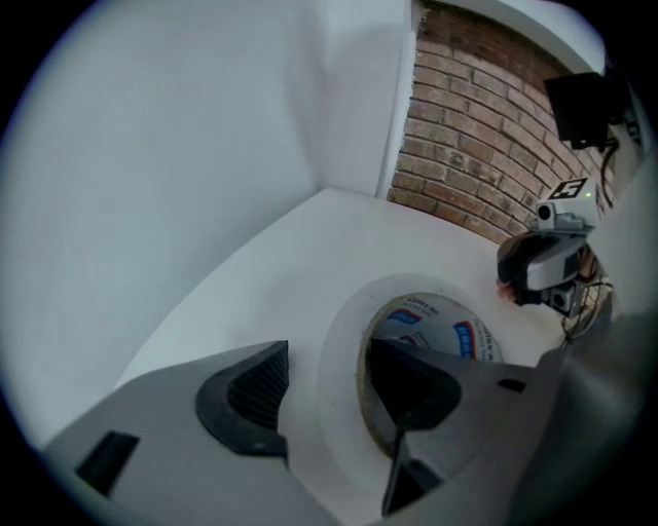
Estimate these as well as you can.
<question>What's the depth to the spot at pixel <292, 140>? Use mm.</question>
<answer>From the lens, the spot at pixel <292, 140> is about 232 mm away.</answer>
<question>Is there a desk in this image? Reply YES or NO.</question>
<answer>YES.</answer>
